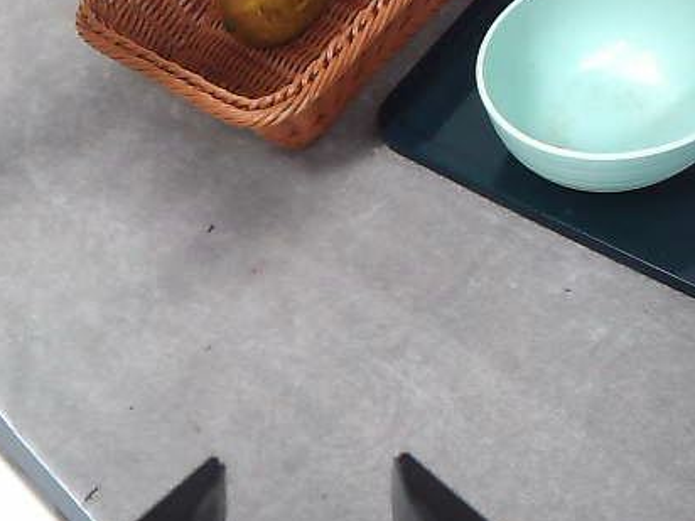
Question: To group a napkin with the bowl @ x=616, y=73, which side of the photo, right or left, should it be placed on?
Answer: Right.

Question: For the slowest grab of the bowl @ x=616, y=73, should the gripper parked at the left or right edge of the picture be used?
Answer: Left.

